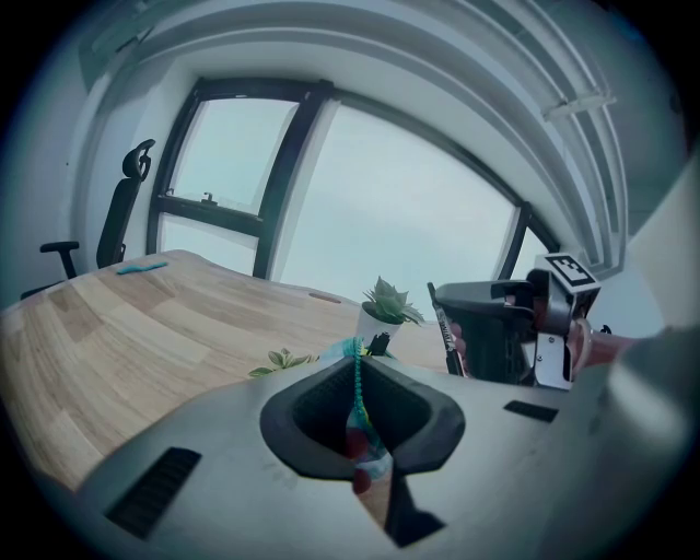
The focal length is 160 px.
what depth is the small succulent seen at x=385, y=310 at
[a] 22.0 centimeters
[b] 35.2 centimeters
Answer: b
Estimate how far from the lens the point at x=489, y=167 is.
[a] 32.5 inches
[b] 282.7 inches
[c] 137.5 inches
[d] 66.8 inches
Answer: a
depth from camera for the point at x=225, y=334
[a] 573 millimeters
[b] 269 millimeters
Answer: b
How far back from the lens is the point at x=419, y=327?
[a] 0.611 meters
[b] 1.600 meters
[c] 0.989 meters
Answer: a
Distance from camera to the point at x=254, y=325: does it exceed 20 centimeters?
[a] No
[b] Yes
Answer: b
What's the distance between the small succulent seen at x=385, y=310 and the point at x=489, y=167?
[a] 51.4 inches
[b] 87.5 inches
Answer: a
